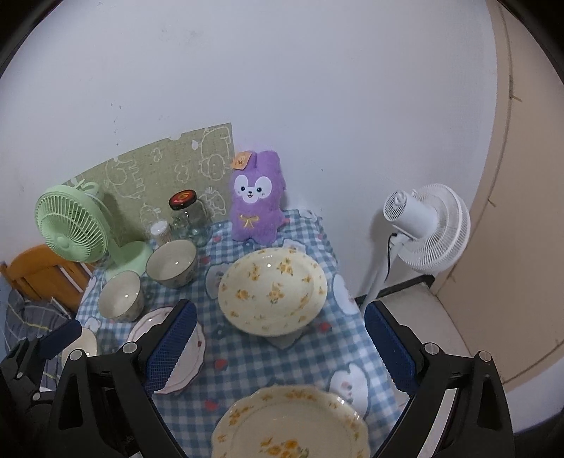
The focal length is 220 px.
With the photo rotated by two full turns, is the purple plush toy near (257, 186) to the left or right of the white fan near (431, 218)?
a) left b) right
a)

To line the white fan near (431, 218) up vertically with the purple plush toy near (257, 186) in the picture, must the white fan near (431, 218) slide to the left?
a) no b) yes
b)

